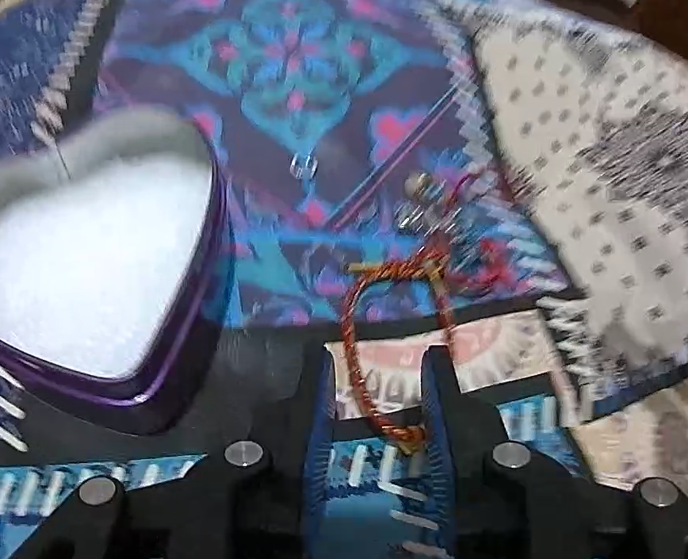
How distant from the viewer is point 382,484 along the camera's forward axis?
0.134 metres

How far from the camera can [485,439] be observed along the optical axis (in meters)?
0.087

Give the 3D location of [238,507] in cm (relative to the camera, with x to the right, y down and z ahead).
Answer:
(-1.8, 3.7, 7.2)

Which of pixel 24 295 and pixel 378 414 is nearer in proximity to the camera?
pixel 24 295

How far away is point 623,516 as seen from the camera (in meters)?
0.063

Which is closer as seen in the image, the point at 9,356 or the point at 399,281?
the point at 9,356

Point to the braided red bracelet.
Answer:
(395, 340)

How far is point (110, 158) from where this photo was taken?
5.81 inches

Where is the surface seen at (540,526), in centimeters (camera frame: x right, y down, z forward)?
(2.8, 3.7, 6.1)

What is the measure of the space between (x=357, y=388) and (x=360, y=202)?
3.13 inches

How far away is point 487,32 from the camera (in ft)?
0.863

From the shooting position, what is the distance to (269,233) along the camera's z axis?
0.177 m

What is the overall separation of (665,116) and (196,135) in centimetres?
28.1

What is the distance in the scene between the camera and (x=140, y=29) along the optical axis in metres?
0.207

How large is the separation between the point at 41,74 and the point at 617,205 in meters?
0.298

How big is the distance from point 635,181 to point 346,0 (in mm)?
196

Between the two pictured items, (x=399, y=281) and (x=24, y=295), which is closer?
(x=24, y=295)

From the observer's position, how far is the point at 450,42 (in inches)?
9.74
